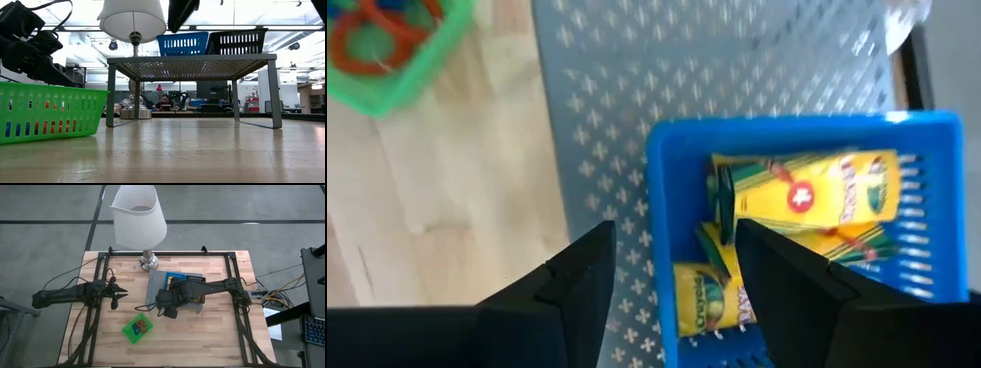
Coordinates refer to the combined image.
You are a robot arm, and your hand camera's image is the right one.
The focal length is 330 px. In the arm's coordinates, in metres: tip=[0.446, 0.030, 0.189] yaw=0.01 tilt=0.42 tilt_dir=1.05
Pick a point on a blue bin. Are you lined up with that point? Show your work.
Blue bin: pixel (892, 273)
Where the gripper would land: (644, 218)
Offset right in the picture: about 0.131 m
Offset up in the picture: about -0.030 m
Picture right, in the arm's axes = (cos(yaw), sin(yaw)) = (cos(0.01), sin(0.01)) = (1.000, 0.010)
Picture up, in the arm's axes = (-sin(yaw), cos(yaw)) = (-0.010, 1.000)
Move = offset right * picture right + offset up * picture up = 0.131 * (1.000, 0.010) + (-0.030) * (-0.010, 1.000) = (0.131, -0.029) m
New position = tip + move = (0.446, 0.030) + (0.131, -0.029) = (0.577, 0.001) m
Length of the move = sqrt(0.131^2 + (-0.029)^2) = 0.134 m
Lined up (within 0.02 m)? 0.134 >= 0.02, so no
